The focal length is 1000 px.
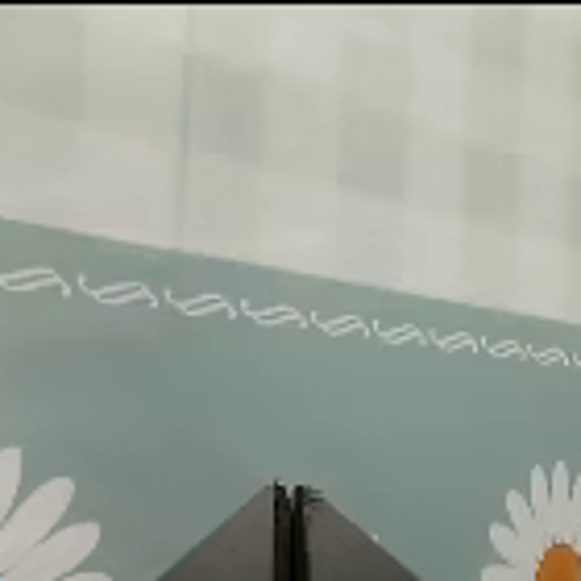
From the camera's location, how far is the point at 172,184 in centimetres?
37.9

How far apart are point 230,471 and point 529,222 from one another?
0.710 ft

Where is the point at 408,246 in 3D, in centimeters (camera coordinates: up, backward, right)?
(2.0, -45.3, 5.3)

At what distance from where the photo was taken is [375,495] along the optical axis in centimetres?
42.6

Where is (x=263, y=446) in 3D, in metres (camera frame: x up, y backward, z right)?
(-0.062, -0.393, -0.011)

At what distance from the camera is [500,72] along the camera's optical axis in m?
0.500

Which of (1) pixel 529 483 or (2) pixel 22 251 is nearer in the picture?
(2) pixel 22 251

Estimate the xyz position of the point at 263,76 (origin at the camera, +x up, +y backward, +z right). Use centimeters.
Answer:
(8.6, -41.0, -1.1)

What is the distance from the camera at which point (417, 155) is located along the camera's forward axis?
460mm

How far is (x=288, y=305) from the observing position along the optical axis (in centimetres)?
40.7

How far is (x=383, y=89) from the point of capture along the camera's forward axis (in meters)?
0.450

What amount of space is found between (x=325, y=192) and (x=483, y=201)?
0.325 ft

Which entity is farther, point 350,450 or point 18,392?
point 350,450

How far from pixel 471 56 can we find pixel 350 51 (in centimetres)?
7.8

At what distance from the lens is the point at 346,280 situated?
428 millimetres

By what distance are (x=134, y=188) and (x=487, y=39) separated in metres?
0.216

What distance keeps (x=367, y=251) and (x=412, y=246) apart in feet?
0.092

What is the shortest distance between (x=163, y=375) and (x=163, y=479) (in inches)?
1.51

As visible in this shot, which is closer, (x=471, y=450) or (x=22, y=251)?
(x=22, y=251)

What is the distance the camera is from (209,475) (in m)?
0.377

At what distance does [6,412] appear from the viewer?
33.1 centimetres
